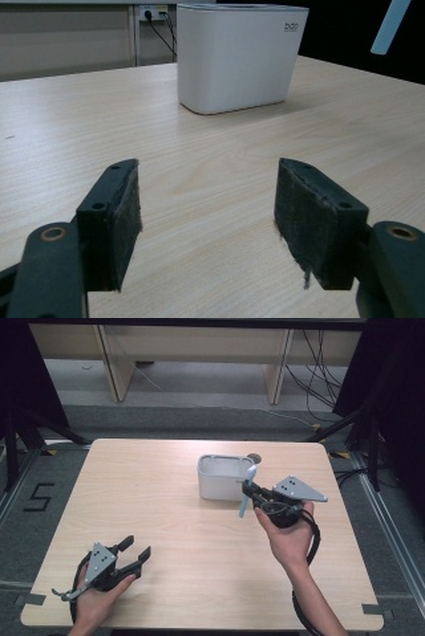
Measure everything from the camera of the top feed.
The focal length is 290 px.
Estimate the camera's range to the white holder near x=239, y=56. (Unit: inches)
12.4in.
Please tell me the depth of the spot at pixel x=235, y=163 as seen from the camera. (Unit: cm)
25.3cm.
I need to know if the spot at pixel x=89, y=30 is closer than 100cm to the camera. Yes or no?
No.
